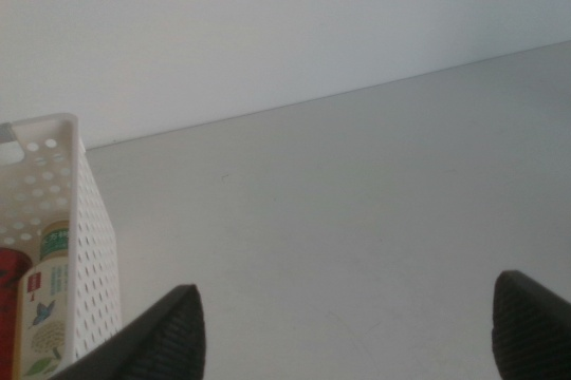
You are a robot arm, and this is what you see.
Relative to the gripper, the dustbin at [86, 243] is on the left.
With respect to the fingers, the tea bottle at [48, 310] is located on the left.
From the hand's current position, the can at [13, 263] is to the left.
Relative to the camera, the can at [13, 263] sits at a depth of 44.1 centimetres.
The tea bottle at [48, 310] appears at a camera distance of 36.9 centimetres.
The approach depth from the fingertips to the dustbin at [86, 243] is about 20.9 centimetres.
